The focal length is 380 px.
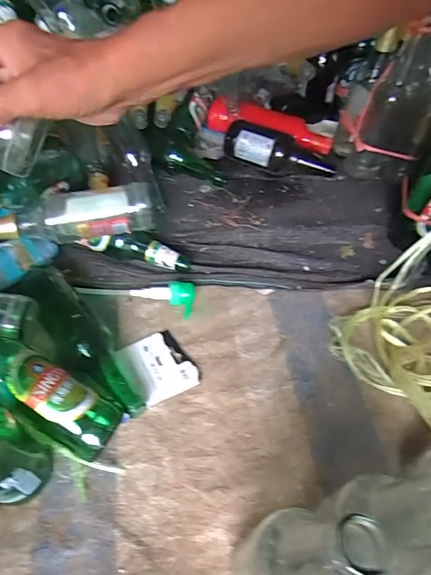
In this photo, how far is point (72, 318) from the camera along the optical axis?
1.601 ft

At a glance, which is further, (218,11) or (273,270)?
(273,270)

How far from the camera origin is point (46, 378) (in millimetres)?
397

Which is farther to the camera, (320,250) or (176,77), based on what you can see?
(320,250)

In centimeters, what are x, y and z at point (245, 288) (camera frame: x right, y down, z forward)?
(4.8, 0.4, 61.8)

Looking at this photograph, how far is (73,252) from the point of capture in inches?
25.65

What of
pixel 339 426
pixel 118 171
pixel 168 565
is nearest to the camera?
pixel 168 565

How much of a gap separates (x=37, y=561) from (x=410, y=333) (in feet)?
1.77

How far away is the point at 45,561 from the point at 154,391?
0.21m

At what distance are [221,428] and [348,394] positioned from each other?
0.18m

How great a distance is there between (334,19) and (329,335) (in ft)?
1.25

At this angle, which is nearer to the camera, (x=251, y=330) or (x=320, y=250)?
(x=251, y=330)

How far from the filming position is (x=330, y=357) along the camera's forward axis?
0.54 m

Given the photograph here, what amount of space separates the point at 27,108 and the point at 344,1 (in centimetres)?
24.7

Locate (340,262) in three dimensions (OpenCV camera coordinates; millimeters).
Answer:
(209, -39, 657)

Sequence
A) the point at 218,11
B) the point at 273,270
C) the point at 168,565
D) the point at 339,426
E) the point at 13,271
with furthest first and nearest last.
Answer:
the point at 273,270, the point at 13,271, the point at 339,426, the point at 168,565, the point at 218,11

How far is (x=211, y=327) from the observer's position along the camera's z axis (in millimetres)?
568

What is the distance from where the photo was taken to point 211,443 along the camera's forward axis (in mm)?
451

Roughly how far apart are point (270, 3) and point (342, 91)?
69.7 cm

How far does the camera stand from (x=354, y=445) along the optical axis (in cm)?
46.3

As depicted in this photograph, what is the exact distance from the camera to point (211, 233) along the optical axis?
0.70 metres

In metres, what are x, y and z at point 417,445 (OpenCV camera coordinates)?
(0.243, 0.192, 0.462)

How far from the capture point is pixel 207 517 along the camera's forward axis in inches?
15.40
